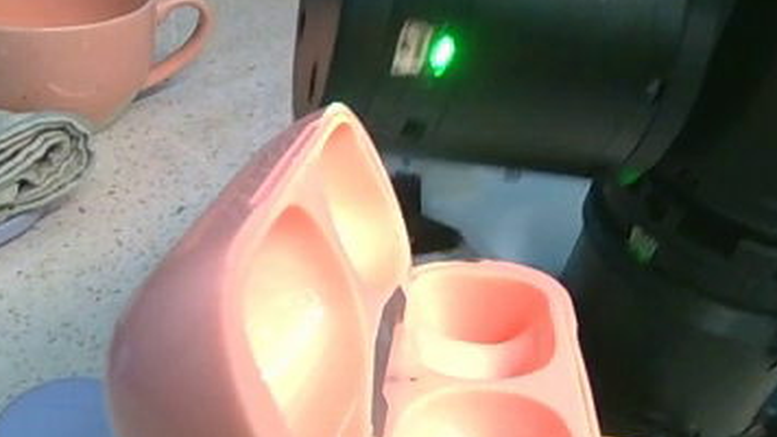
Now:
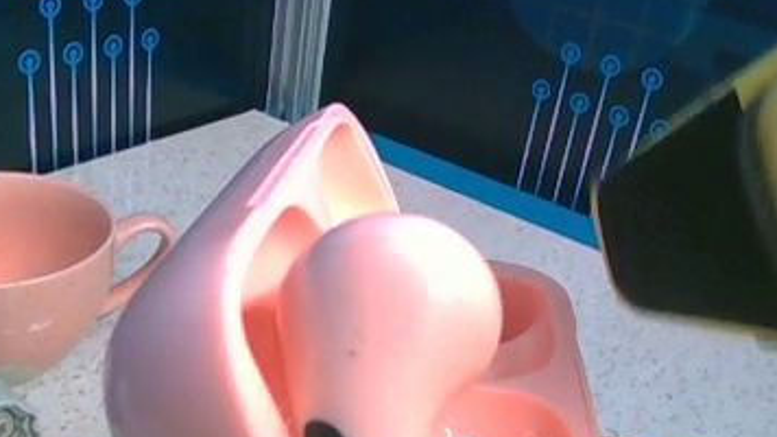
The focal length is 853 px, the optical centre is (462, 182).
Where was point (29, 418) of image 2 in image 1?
[84, 138]
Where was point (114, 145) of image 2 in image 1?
out of view
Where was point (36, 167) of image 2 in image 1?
out of view
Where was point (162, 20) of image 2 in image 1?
out of view
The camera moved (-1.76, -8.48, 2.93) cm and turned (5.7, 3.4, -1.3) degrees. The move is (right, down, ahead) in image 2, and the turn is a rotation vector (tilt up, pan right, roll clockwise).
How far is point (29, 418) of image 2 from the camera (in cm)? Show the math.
In image 1: (84, 138)
Lens distortion: small
Without the rotation = (84, 138) rotated by (-5.7, -3.4, 1.3) degrees = (22, 214)
Disparity in y = 214 - 418 = -204 px
Pixels from centre = 214 - 182 = 32 px
Depth = (focal length * move down - pixels from centre * move ahead) / disparity = (853 * (-8.48) - 32 * 2.93) / (-204) = (-7233.44 - 93.76) / (-204) = -7327.2 / (-204) = 35.9 cm
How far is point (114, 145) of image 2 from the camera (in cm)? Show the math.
In image 1: out of view, so can't triangulate
Depth by eye: about 70.0 cm
